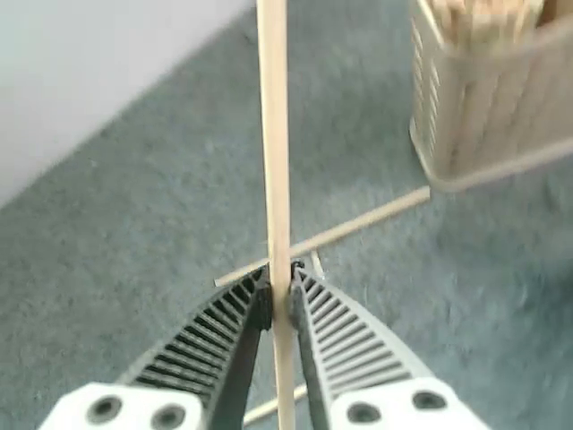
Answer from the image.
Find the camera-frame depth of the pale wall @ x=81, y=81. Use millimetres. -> 482mm.
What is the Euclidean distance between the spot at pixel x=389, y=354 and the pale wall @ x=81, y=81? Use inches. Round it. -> 20in.
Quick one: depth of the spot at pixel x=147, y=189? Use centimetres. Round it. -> 46cm.
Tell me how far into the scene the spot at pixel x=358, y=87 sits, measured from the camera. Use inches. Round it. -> 17in.
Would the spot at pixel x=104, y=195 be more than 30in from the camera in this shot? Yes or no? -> No.
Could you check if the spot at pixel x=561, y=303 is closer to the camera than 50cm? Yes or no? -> Yes.
